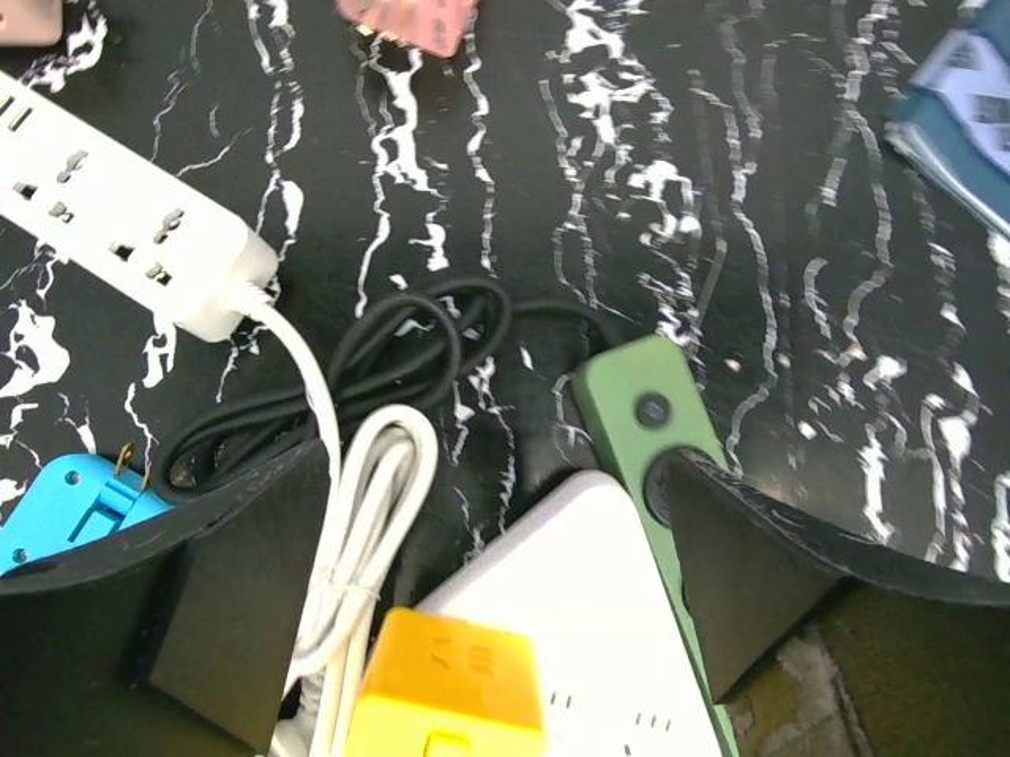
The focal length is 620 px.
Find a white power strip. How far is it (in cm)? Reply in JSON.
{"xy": [86, 196], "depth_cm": 24.2}
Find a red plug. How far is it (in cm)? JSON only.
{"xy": [430, 24], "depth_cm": 28.6}
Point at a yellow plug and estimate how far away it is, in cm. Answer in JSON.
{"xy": [450, 689], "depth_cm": 19.1}
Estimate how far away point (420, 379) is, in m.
0.27
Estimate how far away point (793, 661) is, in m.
0.09
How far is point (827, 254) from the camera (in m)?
0.32
